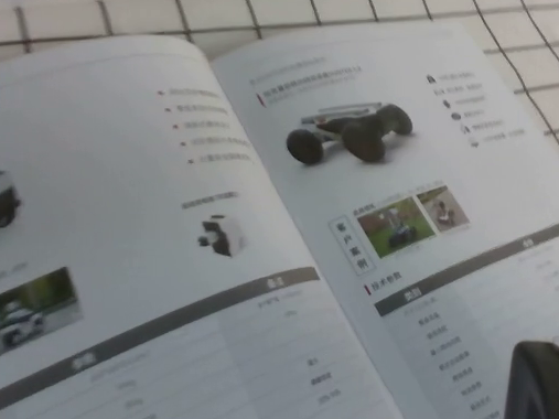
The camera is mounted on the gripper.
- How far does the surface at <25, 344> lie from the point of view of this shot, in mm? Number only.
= 288
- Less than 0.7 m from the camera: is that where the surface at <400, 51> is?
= yep
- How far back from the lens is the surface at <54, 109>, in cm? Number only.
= 34.2
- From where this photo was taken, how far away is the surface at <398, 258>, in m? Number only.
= 0.373
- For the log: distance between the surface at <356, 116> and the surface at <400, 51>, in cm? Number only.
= 8.2
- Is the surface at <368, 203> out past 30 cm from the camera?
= yep
